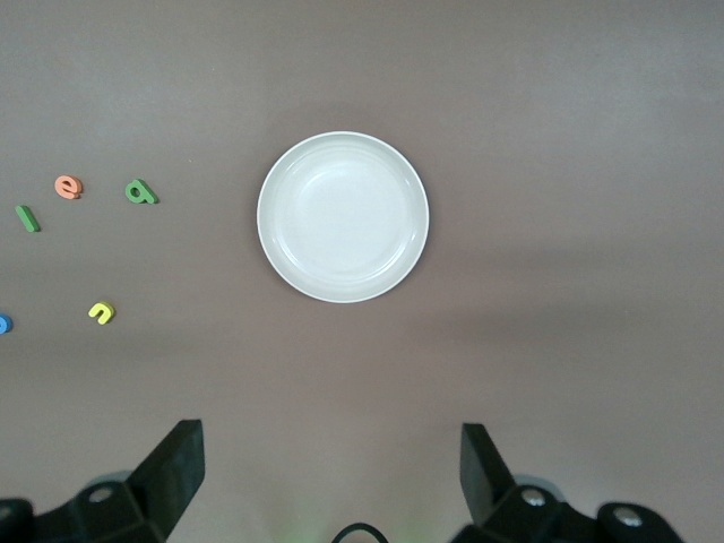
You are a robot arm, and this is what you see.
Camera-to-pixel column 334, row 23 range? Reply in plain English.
It's roughly 47.5 centimeters from the lens.

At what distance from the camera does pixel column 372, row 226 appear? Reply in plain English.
The camera is 52.7 centimeters from pixel column 372, row 226.

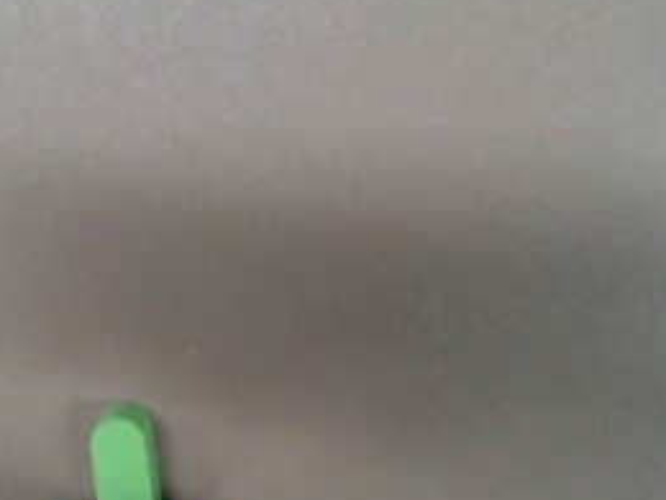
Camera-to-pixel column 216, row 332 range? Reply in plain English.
It's roughly 15.2 centimeters from the lens.

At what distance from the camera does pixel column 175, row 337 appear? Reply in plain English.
The camera is 15.1 centimeters from pixel column 175, row 337.

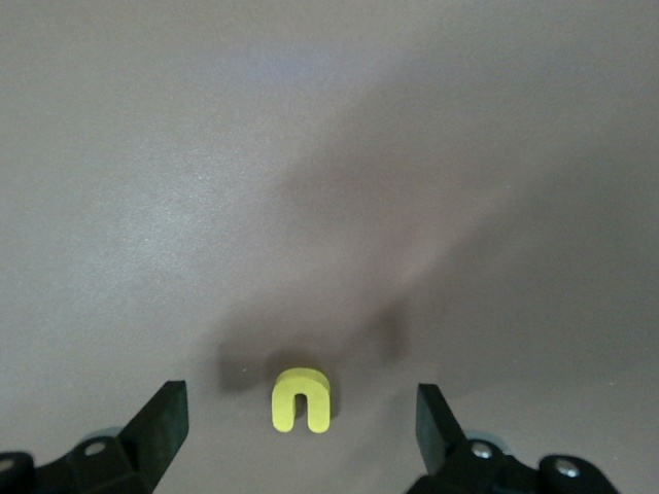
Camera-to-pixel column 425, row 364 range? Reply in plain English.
It's roughly 16.1 centimeters from the lens.

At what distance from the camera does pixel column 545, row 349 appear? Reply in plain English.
The camera is 15.8 centimeters from pixel column 545, row 349.

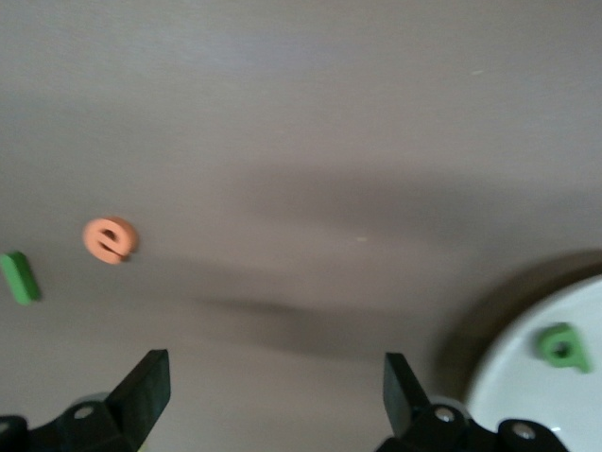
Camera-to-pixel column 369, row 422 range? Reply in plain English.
It's roughly 24.5 centimeters from the lens.

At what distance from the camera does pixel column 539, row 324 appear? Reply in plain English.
The camera is 21.2 centimeters from pixel column 539, row 324.

